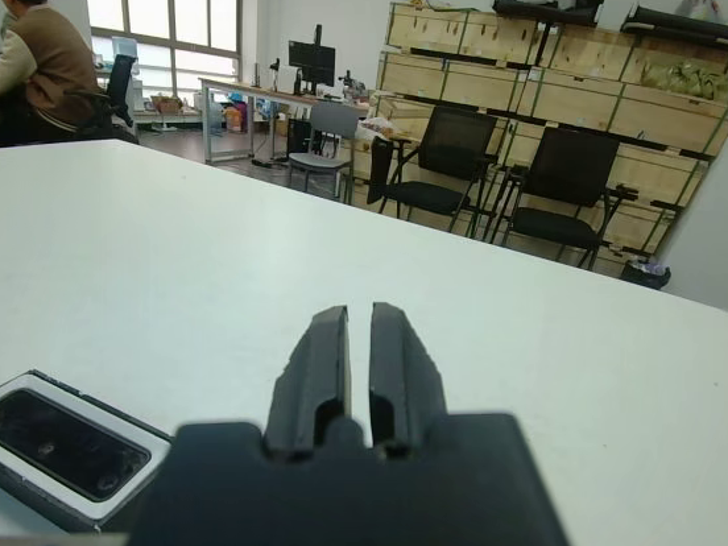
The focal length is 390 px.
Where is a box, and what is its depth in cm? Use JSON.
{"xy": [37, 484], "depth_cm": 15.7}
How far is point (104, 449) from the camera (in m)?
0.18
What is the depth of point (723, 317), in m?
0.52
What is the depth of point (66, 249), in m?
0.38
